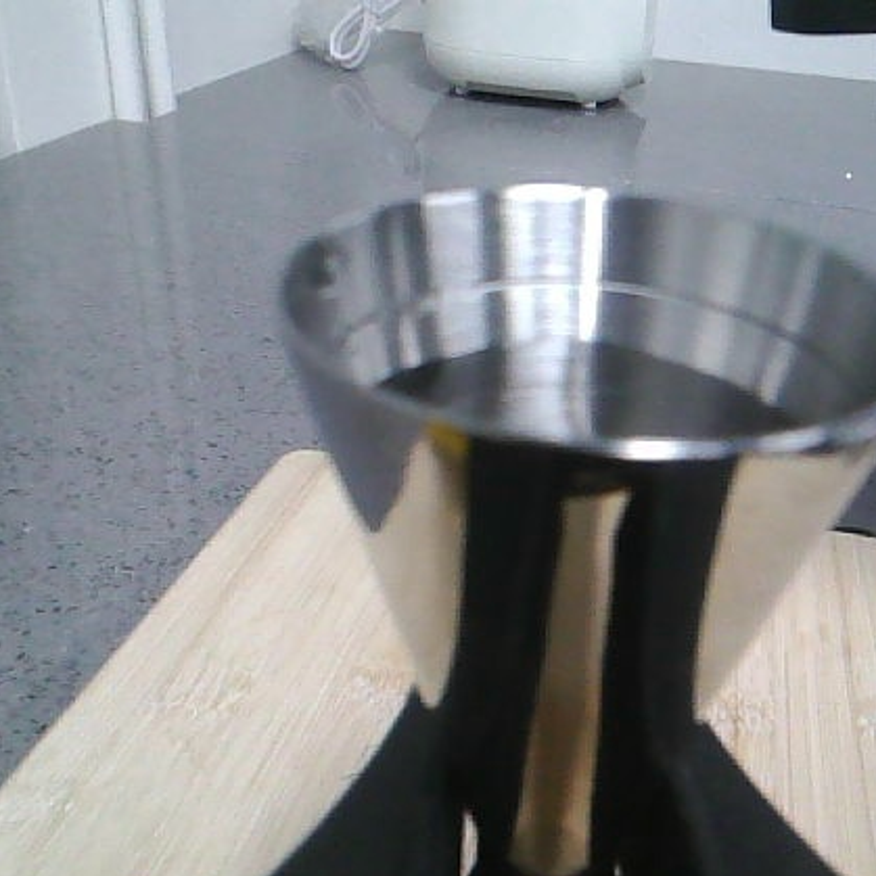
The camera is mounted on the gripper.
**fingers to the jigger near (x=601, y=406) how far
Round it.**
~5 cm

